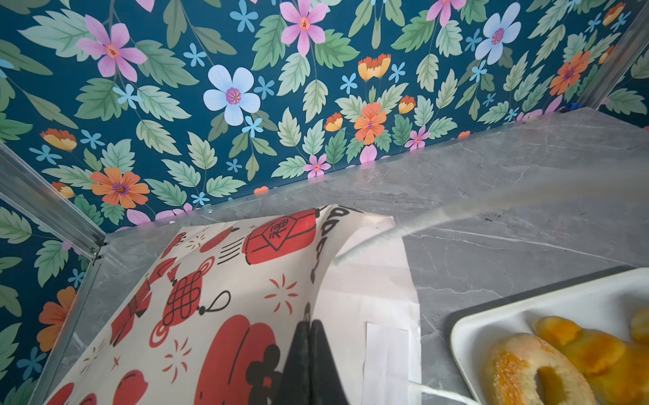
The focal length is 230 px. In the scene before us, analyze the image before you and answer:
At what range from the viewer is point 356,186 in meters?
0.454

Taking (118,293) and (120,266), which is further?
(120,266)

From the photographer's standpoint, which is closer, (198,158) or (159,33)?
(159,33)

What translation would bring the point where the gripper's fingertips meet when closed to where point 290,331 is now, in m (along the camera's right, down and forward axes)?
(-0.010, 0.008, 0.020)

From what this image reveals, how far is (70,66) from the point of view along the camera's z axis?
0.966 ft

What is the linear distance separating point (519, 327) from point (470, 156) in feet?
1.076

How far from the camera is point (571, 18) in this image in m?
0.438

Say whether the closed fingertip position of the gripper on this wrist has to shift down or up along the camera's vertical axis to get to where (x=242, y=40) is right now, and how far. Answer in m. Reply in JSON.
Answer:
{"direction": "up", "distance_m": 0.276}

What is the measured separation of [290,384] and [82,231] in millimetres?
573

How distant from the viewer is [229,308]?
0.465ft

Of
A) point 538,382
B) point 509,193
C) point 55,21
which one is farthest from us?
point 509,193

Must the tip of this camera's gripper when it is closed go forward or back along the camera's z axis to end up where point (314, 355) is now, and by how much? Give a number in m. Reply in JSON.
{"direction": "back", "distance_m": 0.020}

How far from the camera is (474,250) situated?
0.339 m

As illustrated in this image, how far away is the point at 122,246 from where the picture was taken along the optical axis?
1.363 feet

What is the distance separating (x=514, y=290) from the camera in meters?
0.297

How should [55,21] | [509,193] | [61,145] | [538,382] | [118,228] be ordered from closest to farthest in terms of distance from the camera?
[538,382] < [55,21] < [61,145] < [509,193] < [118,228]

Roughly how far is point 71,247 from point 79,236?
0.024 m

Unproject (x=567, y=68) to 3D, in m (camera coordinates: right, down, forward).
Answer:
(0.577, -0.289, 0.511)

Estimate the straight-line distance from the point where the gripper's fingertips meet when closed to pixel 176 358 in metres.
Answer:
0.101

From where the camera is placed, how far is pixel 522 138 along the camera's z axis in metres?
0.498

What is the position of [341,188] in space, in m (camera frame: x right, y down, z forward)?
(0.060, -0.032, 0.454)

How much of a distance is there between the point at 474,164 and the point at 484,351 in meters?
0.340

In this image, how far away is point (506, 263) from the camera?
0.322 meters

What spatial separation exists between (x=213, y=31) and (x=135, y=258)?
36.5cm

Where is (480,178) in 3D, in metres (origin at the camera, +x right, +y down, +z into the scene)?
(0.324, -0.049, 0.433)

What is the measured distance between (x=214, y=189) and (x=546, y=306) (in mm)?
545

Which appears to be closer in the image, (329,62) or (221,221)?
(329,62)
